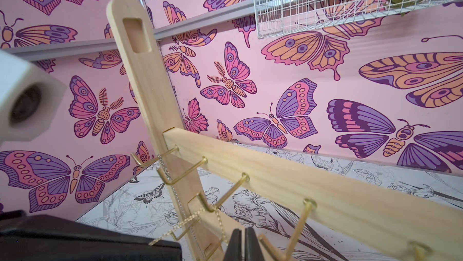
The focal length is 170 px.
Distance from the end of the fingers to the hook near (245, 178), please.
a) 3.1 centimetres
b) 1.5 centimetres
a) 3.1 centimetres
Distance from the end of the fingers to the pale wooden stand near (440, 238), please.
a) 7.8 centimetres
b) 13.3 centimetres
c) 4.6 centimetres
a) 7.8 centimetres
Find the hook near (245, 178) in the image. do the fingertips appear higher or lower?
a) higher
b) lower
b) lower
